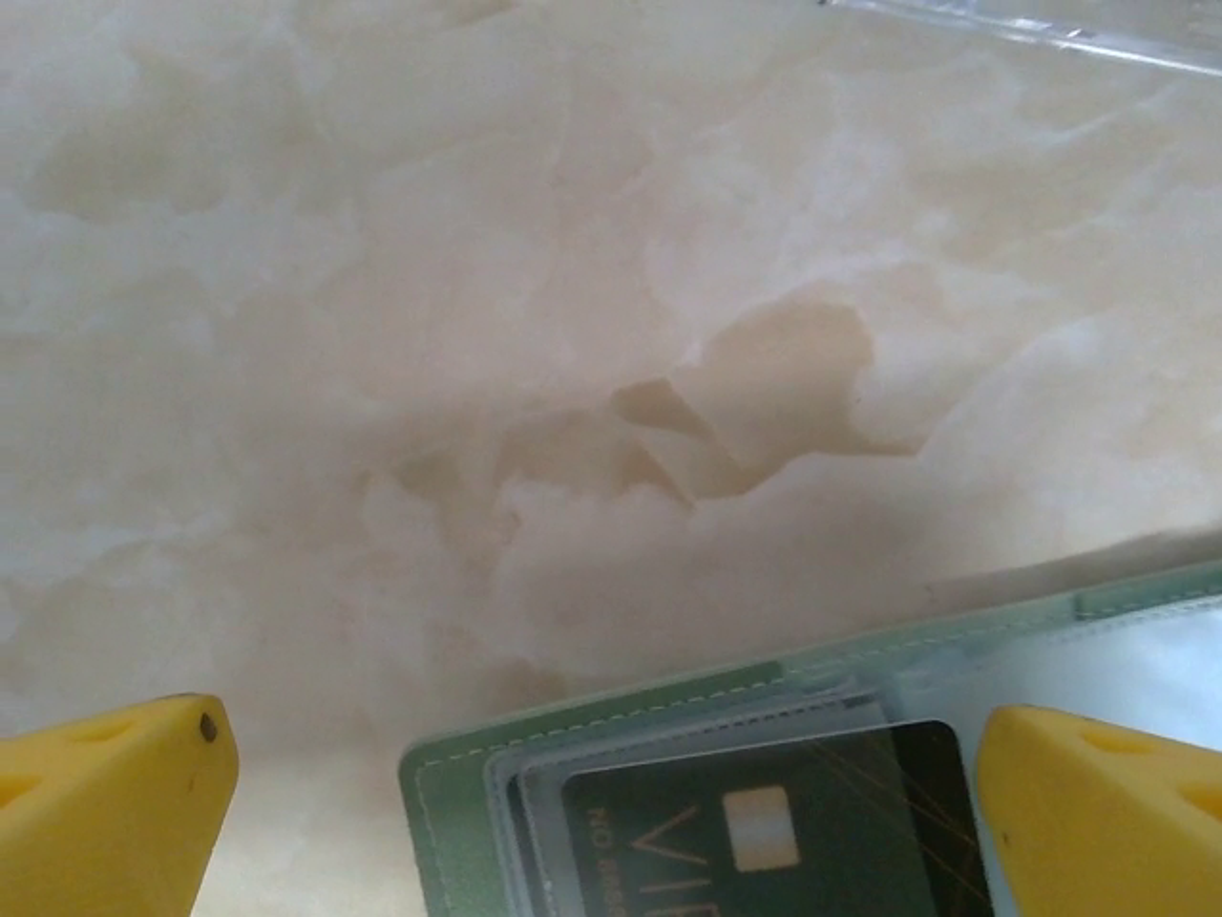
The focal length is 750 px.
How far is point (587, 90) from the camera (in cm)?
11.8
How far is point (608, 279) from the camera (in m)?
0.117
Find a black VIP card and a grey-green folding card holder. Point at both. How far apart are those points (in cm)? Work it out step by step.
Black VIP card: at (833, 826), depth: about 10.3 cm
Grey-green folding card holder: at (760, 788), depth: about 10.4 cm
Offset in the image plane: about 1.1 cm
Depth offset = 10.4 - 10.3 = 0.1 cm
Total distance = sqrt(offset in the image plane^2 + depth offset^2) = sqrt(1.1^2 + 0.1^2) = 1.1 cm
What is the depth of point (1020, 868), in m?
0.086
